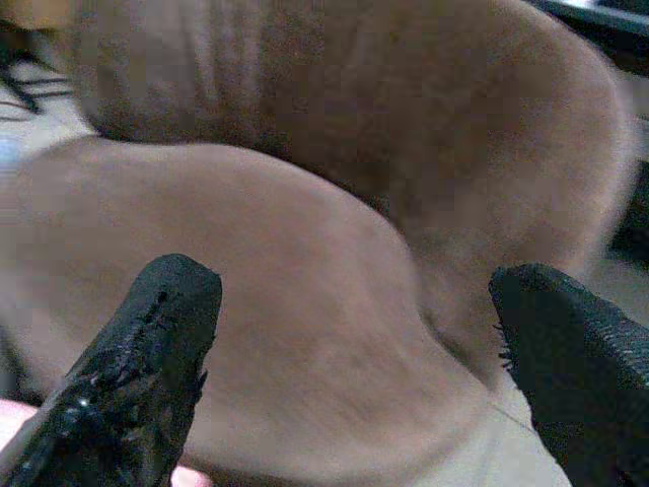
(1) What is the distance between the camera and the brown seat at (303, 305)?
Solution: 47cm
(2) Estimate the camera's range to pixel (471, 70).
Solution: 58cm
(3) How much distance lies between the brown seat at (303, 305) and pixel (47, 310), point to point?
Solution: 27cm
